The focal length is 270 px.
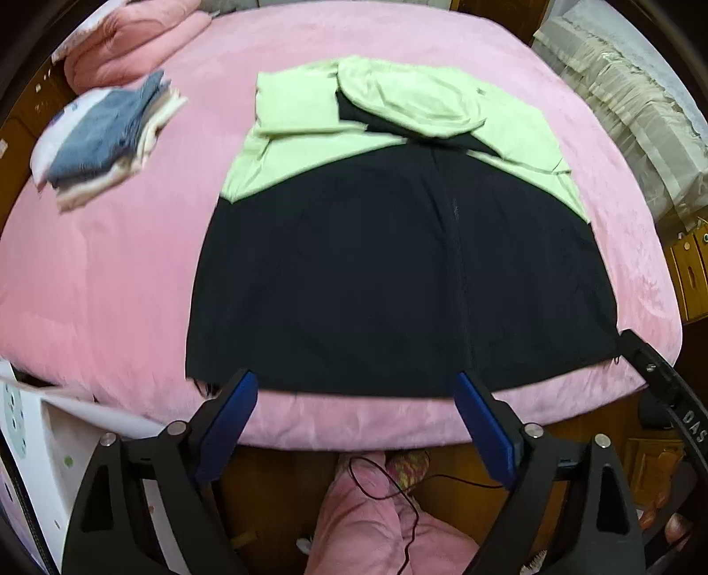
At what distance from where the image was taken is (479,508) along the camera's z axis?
2.174 ft

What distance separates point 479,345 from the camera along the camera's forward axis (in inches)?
9.47

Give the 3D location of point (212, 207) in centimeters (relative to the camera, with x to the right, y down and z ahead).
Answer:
(-17.1, -11.3, 29.0)

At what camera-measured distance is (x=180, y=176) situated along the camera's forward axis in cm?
31.4

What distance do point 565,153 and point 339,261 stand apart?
46.3cm

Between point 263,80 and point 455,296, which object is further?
point 263,80

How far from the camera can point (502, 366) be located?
236mm

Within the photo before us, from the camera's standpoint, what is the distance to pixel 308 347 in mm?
239

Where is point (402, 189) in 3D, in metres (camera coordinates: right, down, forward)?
(0.056, -0.123, 0.288)

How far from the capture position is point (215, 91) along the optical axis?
1.279 feet

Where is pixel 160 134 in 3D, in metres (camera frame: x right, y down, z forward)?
(-0.366, -0.315, 0.354)

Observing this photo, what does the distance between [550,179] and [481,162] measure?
5.05 inches

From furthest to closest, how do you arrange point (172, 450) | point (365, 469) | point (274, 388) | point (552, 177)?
point (365, 469), point (552, 177), point (274, 388), point (172, 450)

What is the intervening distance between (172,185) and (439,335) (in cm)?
39.7

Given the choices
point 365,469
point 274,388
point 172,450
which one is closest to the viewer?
point 172,450

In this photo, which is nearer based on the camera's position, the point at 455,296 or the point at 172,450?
the point at 172,450

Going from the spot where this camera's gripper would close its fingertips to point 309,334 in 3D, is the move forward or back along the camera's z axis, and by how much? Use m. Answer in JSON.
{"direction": "forward", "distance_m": 0.112}

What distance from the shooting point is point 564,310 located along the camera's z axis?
25.1 cm

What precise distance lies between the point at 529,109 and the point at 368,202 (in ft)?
1.479

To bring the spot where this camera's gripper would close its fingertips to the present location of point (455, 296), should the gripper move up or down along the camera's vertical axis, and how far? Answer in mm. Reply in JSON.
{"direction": "up", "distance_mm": 38}

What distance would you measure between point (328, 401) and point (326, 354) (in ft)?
0.145

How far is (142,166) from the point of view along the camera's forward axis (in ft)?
1.076

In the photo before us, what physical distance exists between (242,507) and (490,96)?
1.280m

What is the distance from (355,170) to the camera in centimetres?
29.6

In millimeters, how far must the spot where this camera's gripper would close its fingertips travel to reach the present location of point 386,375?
114

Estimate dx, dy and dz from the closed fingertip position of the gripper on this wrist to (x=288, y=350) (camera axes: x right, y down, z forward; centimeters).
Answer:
(-5.7, 1.1, 10.8)

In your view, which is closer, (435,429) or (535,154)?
(435,429)
